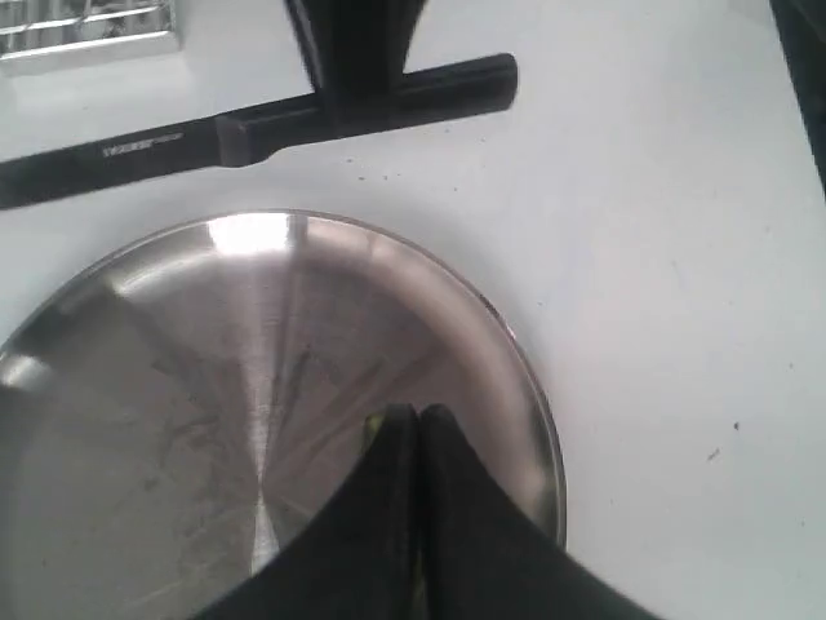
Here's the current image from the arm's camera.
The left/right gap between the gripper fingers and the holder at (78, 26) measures 19.6 centimeters to the left.
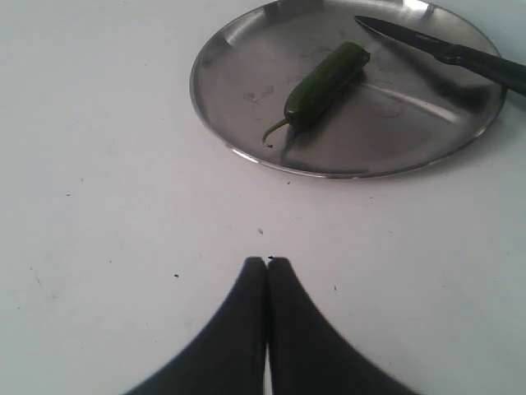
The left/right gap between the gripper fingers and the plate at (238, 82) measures 2.3 centimeters to the left.
